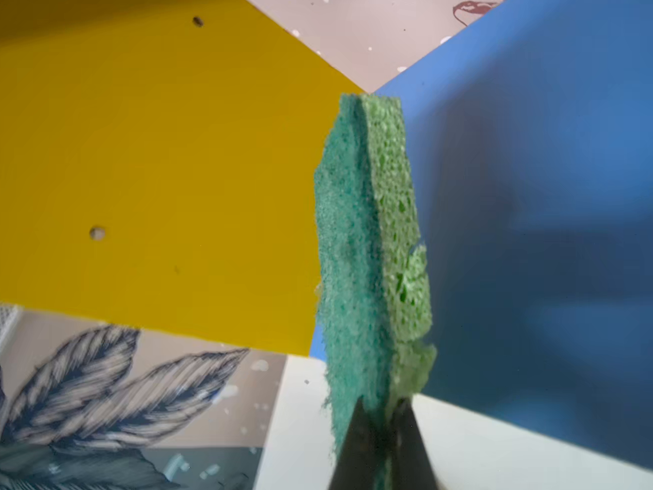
Input: Find which of the spot at 540,283 and the spot at 532,21 lies farther from the camera.
Output: spot at 532,21
Input: Can you estimate how far the spot at 514,218 is from the spot at 368,486 in centimetres? Just the number.
Output: 10.5
Input: Please determine whether the spot at 368,486 is closer to the camera than the spot at 484,73. Yes or no?
Output: Yes.
Input: Along the viewing direction, how far away is the spot at 253,388 in centimetres? Just the number.
Output: 60.3
Input: How far is the spot at 514,218 from me, looking through this camera in centimetres? Just the number.
Output: 12.7
Input: Let me check the distance from the spot at 309,6 to the spot at 484,73. Report lengths in centimetres. Just the number.
Output: 27.6
Input: From where this photo was taken, how far away is the spot at 309,6 in centimetres? Just the number.
Output: 36.4
